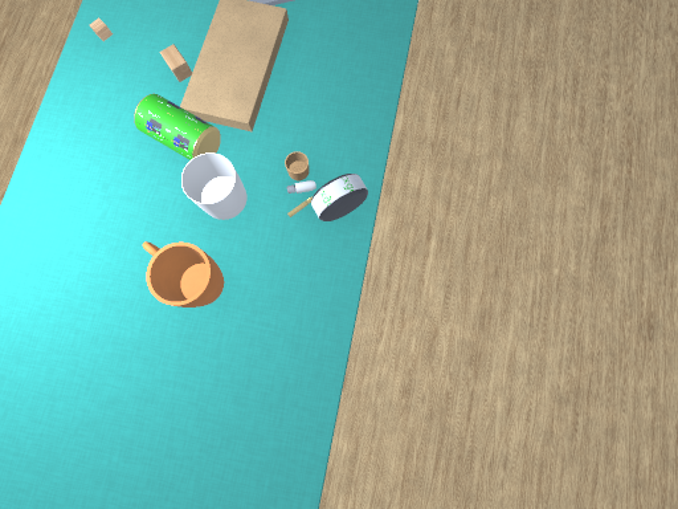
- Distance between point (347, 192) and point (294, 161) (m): 0.14
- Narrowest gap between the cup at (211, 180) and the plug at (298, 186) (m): 0.07
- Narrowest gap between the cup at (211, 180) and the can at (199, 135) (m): 0.02
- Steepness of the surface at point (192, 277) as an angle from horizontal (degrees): 1
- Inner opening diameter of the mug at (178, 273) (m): 0.08
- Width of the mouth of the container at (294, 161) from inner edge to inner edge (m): 0.03
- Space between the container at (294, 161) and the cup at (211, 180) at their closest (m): 0.07
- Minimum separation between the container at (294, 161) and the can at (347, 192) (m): 0.05
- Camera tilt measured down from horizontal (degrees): 78
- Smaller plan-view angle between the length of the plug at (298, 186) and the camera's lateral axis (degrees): 11
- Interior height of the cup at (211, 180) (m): 0.08
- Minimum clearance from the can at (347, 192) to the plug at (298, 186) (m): 0.03
